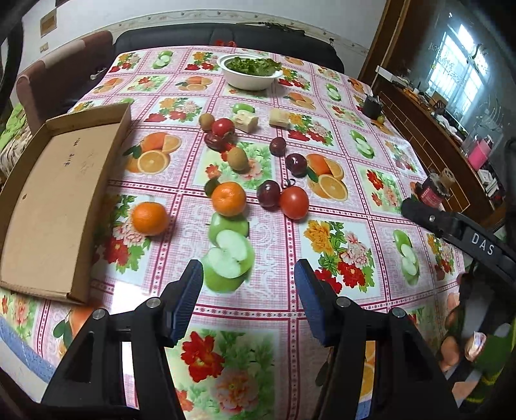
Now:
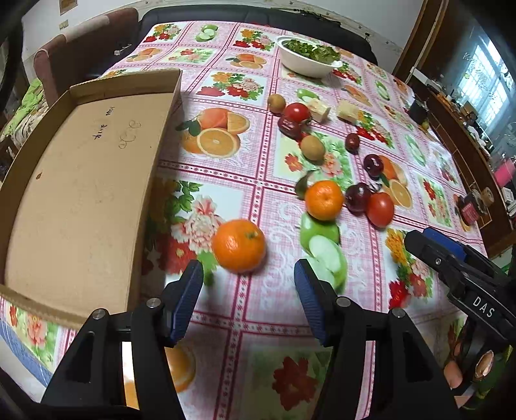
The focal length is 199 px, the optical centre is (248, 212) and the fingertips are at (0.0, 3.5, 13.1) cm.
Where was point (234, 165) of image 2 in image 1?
[162, 179]
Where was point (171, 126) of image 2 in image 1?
[120, 152]
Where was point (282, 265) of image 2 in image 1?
[191, 255]
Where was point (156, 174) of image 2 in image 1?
[105, 192]
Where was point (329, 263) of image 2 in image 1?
[235, 253]
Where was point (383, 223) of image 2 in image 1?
[298, 215]
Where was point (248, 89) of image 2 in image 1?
[187, 112]
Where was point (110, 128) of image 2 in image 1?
[76, 157]
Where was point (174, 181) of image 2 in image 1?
[118, 195]
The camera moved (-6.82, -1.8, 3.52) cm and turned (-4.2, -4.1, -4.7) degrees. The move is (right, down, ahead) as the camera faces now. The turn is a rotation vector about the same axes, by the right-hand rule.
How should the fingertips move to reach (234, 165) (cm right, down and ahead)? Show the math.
Same point in image 1: (162, 179)
Lens distortion: too large to triangulate
Estimated depth ≈ 18.5 cm
Right of the camera = (x − centre x) × depth ÷ focal length = (234 − 248) × 18.5 ÷ 199 = -1.3 cm
Down from the camera = (y − centre y) × depth ÷ focal length = (165 − 212) × 18.5 ÷ 199 = -4.4 cm
From the fingertips = (right, down, depth) − fingertips = (-1.3, -4.4, 18.5) − (0.0, 3.5, 13.1) = (-1.3, -7.9, 5.4) cm
Would closing now pinch that exact spot? no
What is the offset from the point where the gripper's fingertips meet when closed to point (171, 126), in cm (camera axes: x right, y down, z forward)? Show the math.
Same point in image 1: (120, 152)
Lens distortion: too large to triangulate
Estimated depth ≈ 20.0 cm
Right of the camera ≈ -8.7 cm
Down from the camera ≈ -9.7 cm
From the fingertips = (right, down, depth) − fingertips = (-8.7, -9.7, 20.0) − (0.0, 3.5, 13.1) = (-8.7, -13.2, 6.9) cm
Would closing now pinch that exact spot? no
